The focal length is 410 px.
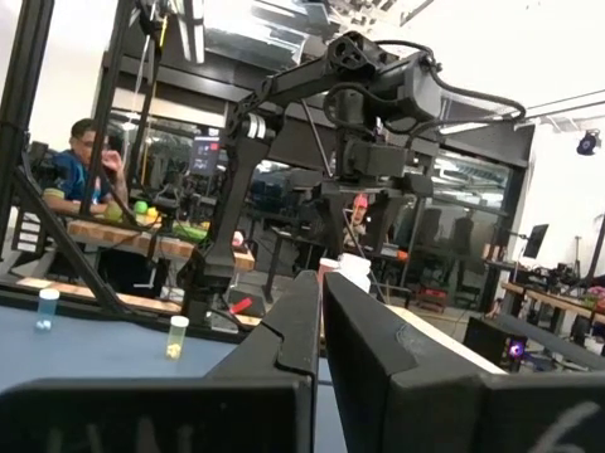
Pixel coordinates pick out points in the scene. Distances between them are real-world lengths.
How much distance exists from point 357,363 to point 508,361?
3634mm

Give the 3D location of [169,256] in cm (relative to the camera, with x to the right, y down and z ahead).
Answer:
(-57.0, 12.6, 174.8)

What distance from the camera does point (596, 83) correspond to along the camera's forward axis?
3548 mm

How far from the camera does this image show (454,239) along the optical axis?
15.996 ft

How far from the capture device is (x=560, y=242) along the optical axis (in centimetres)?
447.1

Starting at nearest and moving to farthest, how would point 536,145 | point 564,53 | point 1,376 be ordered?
point 1,376
point 564,53
point 536,145

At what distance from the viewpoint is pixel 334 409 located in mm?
600

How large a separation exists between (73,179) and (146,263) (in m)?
0.602

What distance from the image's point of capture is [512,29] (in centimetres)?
327.8

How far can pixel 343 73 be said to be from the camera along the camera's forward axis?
539 millimetres

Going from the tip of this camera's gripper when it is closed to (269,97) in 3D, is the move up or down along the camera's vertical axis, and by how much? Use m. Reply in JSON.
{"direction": "up", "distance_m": 0.226}

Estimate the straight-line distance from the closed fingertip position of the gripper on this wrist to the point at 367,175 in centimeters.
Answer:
40.9

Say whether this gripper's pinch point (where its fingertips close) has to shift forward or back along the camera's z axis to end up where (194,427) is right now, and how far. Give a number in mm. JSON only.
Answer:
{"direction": "back", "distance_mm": 75}

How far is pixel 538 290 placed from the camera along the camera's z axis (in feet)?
11.370

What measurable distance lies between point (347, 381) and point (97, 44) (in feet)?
13.871

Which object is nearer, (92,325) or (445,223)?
(92,325)

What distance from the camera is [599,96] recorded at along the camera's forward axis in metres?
3.396

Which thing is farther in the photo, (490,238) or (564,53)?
(490,238)

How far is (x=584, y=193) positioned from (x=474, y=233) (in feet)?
3.823

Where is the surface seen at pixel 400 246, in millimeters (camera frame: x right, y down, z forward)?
(1122, 223, 4803)

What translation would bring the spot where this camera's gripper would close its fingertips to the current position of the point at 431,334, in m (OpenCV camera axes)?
(0.170, 0.130, 0.461)

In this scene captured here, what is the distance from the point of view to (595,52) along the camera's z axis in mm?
3217

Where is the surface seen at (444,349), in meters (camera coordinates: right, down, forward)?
(0.023, 0.020, 0.068)

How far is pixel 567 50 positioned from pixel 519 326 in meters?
2.240

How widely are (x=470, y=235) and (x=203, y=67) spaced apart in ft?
11.482

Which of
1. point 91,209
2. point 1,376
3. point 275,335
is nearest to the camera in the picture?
point 275,335

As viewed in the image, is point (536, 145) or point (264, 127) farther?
point (536, 145)
